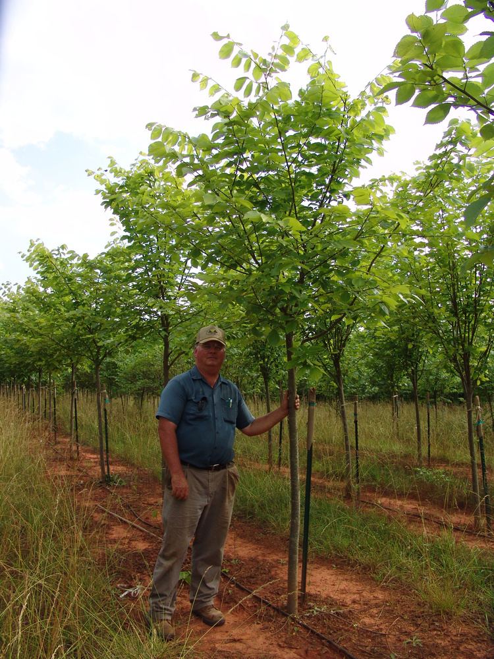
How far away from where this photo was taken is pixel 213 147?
332 centimetres

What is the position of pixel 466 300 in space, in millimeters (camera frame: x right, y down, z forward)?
(2727, -357, 6234)

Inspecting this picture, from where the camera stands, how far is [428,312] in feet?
20.6

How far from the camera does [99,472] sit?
941cm

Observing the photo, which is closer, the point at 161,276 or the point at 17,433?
the point at 161,276

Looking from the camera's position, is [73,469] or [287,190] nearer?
[287,190]

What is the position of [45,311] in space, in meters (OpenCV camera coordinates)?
(-3.61, -0.33, 8.99)

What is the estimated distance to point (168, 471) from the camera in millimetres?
3600

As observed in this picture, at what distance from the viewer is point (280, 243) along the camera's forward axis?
3234mm

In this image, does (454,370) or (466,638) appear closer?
(466,638)

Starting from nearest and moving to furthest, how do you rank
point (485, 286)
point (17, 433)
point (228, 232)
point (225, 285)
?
point (228, 232) < point (225, 285) < point (485, 286) < point (17, 433)

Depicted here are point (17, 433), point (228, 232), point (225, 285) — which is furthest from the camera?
point (17, 433)

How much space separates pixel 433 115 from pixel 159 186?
506 centimetres

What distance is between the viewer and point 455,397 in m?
21.8

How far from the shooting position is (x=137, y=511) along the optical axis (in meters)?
6.83

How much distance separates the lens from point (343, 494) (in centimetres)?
725

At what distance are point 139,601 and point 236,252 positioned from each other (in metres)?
2.71

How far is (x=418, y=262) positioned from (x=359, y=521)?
3.14 meters

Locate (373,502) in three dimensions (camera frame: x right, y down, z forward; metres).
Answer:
(1.71, 2.35, 6.80)

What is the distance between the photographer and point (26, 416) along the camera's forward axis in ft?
33.2

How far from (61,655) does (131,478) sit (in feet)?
21.2

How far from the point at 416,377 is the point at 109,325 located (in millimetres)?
6607

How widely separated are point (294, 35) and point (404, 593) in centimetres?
434
